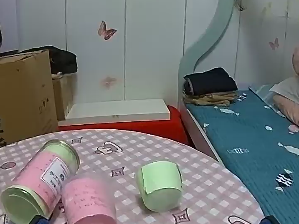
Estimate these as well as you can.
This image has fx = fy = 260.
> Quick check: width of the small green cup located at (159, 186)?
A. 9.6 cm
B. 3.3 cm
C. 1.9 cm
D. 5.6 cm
D
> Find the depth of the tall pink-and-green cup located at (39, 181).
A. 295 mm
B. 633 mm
A
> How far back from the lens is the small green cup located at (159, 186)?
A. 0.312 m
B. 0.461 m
A
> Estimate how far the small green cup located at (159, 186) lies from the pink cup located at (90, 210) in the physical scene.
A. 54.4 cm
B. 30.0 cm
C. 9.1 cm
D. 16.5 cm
C
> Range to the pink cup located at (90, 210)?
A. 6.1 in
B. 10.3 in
B
